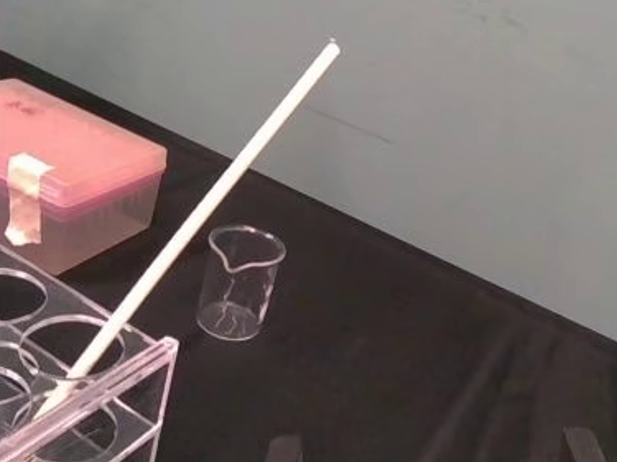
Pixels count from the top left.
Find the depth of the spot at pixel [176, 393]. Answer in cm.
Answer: 30.8 cm
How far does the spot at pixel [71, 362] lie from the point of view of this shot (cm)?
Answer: 31.2 cm
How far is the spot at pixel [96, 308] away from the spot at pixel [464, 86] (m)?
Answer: 0.569 m
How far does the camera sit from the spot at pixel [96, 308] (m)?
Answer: 0.236 m
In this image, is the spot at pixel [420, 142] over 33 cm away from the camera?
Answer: Yes
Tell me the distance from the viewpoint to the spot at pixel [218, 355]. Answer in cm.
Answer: 33.6 cm
